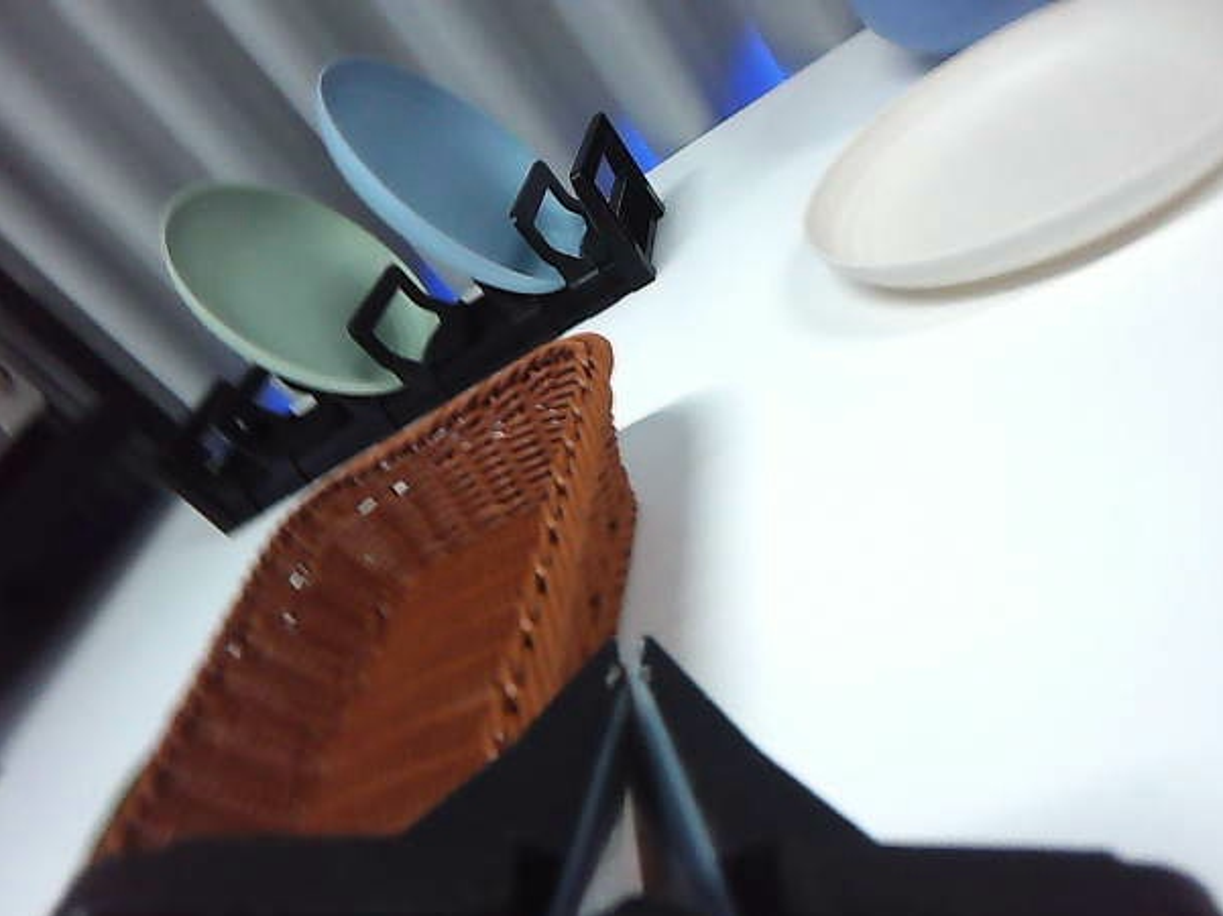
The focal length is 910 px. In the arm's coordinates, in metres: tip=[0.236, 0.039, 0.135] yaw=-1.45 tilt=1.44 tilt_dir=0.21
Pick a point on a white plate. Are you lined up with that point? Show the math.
White plate: at (1042, 133)
Going straight down, the gripper lands: below the picture
Offset right in the picture ≈ 0.154 m
Offset up in the picture ≈ 0.324 m
Picture right, in the arm's axes = (cos(yaw), sin(yaw)) = (cos(-1.45), sin(-1.45)) = (0.121, -0.993)
Picture up, in the arm's axes = (-sin(yaw), cos(yaw)) = (0.993, 0.121)
Move = offset right * picture right + offset up * picture up = 0.154 * (0.121, -0.993) + 0.324 * (0.993, 0.121) = (0.340, -0.114) m
Target = tip + move = (0.236, 0.039) + (0.340, -0.114) = (0.576, -0.075) m
Distance to move = sqrt(0.340^2 + (-0.114)^2) = 0.359 m
Lined up (within 0.02 m)? 0.359 >= 0.02, so no
